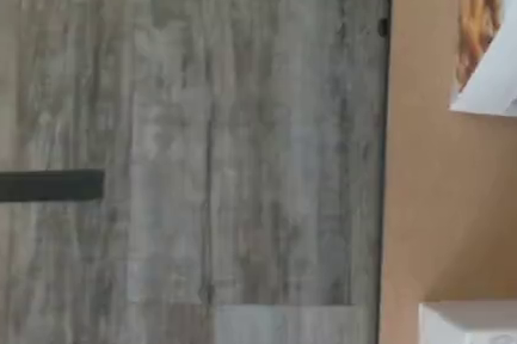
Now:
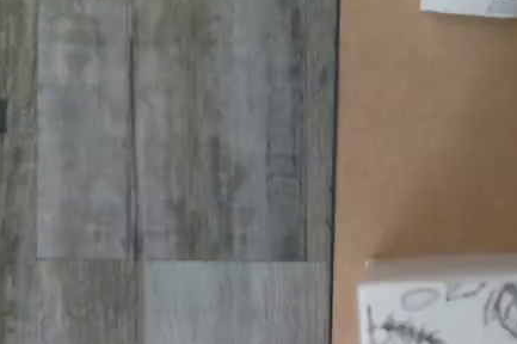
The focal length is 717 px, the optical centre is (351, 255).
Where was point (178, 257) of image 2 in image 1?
[243, 301]
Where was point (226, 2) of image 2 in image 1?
[287, 93]
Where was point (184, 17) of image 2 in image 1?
[252, 104]
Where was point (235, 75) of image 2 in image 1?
[293, 152]
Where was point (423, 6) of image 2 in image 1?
[453, 108]
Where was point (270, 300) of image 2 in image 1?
[319, 338]
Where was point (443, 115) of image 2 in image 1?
[469, 191]
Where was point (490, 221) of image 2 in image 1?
[507, 275]
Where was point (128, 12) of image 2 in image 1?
[206, 100]
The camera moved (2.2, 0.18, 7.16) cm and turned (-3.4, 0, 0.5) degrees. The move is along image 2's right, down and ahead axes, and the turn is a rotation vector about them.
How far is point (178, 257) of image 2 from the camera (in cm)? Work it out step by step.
In image 1: (243, 301)
Lens distortion: small
Corrected for the turn = (243, 301) rotated by (3.4, 0, -0.5) degrees = (243, 259)
Disparity in x = 243 - 178 = 65 px
Pixels from centre = 243 - 351 = -108 px
Depth = (focal length * move right - pixels from centre * move ahead) / disparity = (717 * 2.2 - (-108) * 7.16) / 65 = (1577.4 - (-773.28)) / 65 = 2350.68 / 65 = 36.2 cm
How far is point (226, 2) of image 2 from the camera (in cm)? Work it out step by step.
In image 1: (287, 93)
Lens distortion: small
Corrected for the turn = (287, 93) rotated by (3.4, 0, -0.5) degrees = (284, 48)
Disparity in x = 284 - 226 = 58 px
Pixels from centre = 284 - 351 = -67 px
Depth = (focal length * move right - pixels from centre * move ahead) / disparity = (717 * 2.2 - (-67) * 7.16) / 58 = (1577.4 - (-479.72)) / 58 = 2057.12 / 58 = 35.5 cm
